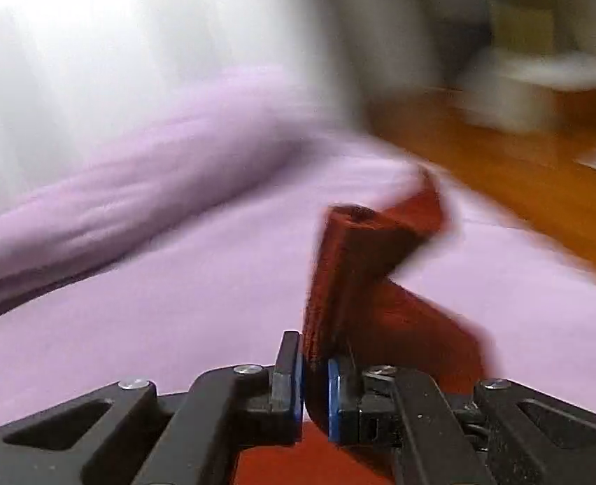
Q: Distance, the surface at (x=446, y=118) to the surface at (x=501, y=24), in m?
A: 1.230 m
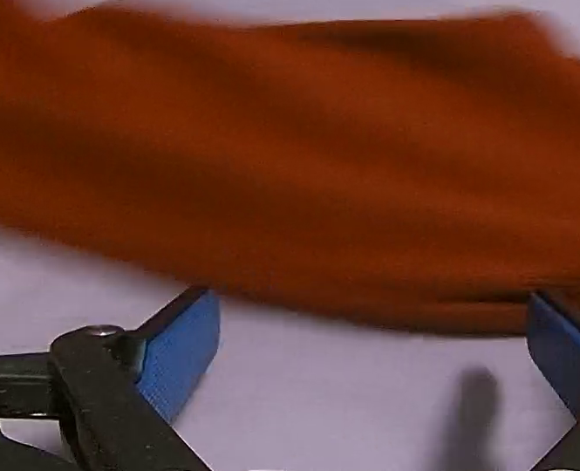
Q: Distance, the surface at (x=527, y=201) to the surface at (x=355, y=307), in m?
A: 0.069 m
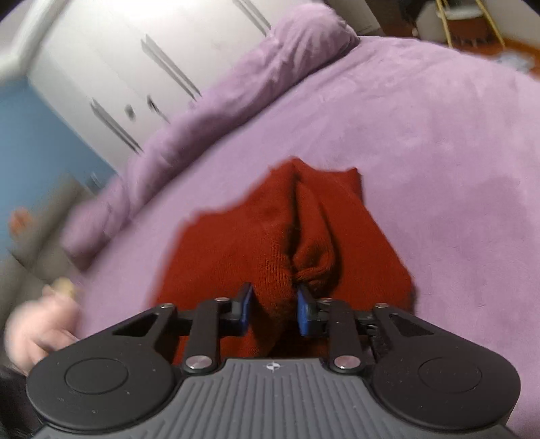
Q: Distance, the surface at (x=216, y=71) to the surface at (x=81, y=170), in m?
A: 1.553 m
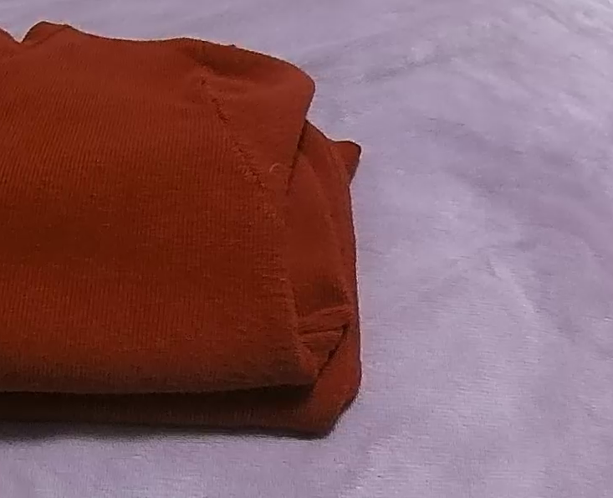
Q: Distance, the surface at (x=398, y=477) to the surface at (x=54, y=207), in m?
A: 0.172 m
